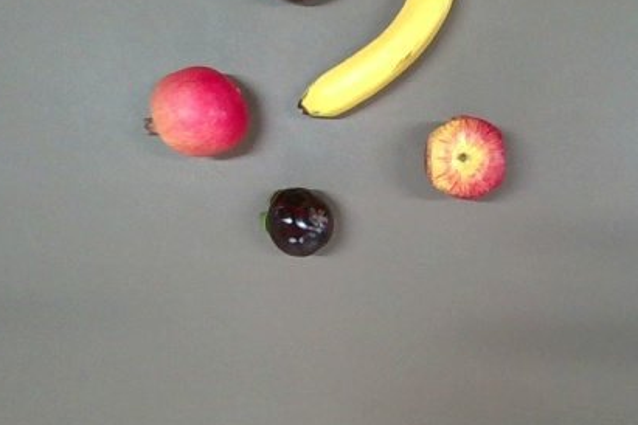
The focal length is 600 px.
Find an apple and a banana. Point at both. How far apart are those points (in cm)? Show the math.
Apple: at (466, 148), depth ≈ 49.2 cm
Banana: at (362, 75), depth ≈ 50.8 cm
Difference in the image plane ≈ 10.8 cm
Depth difference = 50.8 − 49.2 = 1.6 cm
Total distance = √(difference in the image plane² + depth difference²) = √(10.8² + 1.6²) = 10.9 cm
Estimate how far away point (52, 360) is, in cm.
61.6
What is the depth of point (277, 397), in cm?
61.2
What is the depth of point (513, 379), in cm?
59.5
